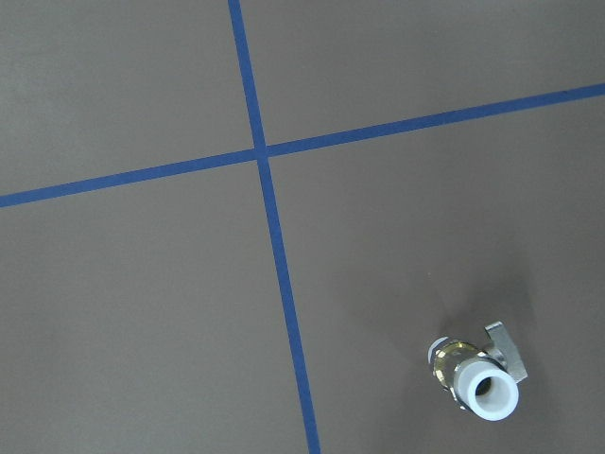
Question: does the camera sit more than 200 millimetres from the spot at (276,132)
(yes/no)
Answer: Yes.

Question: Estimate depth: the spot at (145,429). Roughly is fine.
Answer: Roughly 380 millimetres.

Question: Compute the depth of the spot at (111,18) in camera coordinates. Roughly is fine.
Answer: Roughly 385 millimetres.

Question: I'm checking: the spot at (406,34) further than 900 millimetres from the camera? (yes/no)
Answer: No.

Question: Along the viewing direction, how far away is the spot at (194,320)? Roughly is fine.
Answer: Roughly 382 millimetres.

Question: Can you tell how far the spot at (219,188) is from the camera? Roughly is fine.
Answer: Roughly 384 millimetres.

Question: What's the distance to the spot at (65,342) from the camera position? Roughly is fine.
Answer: Roughly 380 millimetres.

